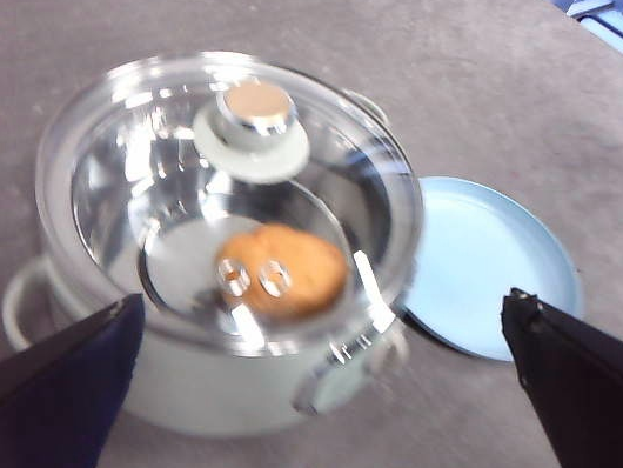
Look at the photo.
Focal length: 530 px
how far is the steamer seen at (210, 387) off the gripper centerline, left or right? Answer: Left by 6.2 centimeters
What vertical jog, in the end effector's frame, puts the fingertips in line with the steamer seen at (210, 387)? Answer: Down by 12.5 centimeters
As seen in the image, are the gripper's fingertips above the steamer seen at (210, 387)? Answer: Yes
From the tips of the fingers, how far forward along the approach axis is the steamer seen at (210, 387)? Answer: About 12.1 centimeters
